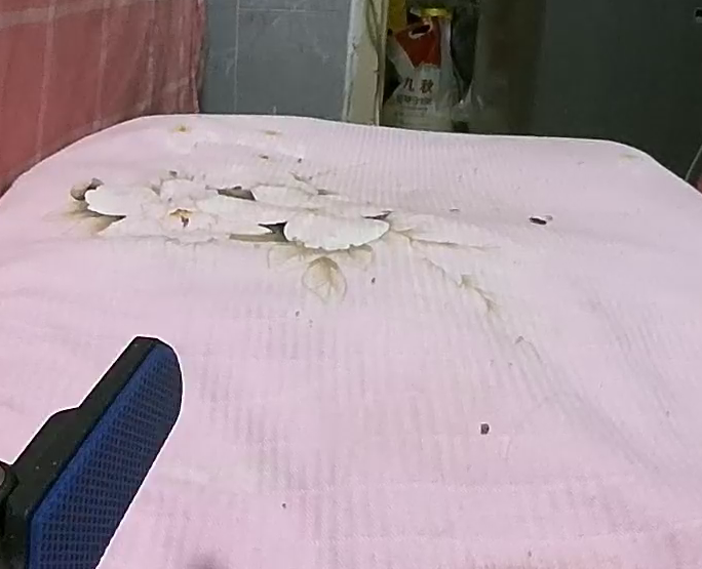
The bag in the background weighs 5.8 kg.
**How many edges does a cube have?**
A cube has 12 edges.

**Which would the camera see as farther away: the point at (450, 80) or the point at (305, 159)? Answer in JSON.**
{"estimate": "point at (450, 80)"}

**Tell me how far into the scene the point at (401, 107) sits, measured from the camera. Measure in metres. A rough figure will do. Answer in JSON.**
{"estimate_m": 1.75}

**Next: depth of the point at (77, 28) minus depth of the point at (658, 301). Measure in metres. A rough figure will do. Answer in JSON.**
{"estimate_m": 0.18}

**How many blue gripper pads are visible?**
There is one blue gripper pad visible.

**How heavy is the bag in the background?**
The bag in the background weighs 5.8 kg.

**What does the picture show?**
A pink cloth with a floral pattern and a few dark specks covers a broad surface, with a black and blue gripper part at the lower left and a bag with Chinese characters in the background.

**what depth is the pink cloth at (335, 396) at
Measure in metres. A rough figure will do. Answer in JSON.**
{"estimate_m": 0.20}

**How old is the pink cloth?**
Can't tell from the photo.

